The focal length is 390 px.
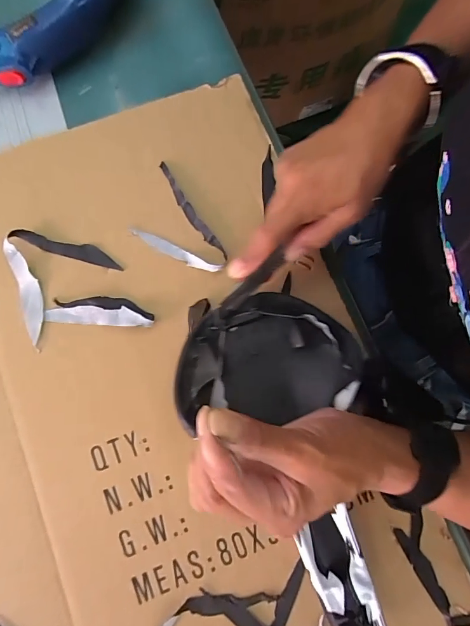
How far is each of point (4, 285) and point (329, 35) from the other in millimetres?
866

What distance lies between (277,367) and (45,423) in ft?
0.640

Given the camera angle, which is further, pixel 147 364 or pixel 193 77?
pixel 193 77

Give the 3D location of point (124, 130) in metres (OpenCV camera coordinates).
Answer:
(-0.103, -0.171, 0.362)

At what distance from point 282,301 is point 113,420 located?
0.560 feet

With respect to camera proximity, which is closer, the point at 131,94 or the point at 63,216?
the point at 63,216

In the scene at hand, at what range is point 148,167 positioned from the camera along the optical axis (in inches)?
14.01

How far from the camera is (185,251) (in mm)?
344

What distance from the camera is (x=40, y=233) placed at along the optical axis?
1.121 ft

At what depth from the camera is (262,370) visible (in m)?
0.308

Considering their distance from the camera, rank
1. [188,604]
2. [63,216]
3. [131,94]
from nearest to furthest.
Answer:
[188,604] → [63,216] → [131,94]

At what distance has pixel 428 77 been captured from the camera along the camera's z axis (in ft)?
0.866

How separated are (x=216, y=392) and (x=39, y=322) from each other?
190mm

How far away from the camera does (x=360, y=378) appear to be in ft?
0.919

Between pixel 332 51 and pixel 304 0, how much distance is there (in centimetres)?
17.2

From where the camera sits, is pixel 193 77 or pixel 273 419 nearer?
pixel 273 419

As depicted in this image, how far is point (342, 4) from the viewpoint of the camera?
77.0 centimetres

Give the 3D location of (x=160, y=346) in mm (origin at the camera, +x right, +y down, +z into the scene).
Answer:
(-64, 28, 330)

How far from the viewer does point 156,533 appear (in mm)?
304

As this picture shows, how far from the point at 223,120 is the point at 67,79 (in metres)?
0.163

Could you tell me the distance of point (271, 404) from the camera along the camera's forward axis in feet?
0.981

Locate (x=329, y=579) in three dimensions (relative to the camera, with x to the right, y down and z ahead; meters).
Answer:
(0.068, 0.192, 0.277)

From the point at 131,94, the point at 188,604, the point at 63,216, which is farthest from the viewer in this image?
the point at 131,94
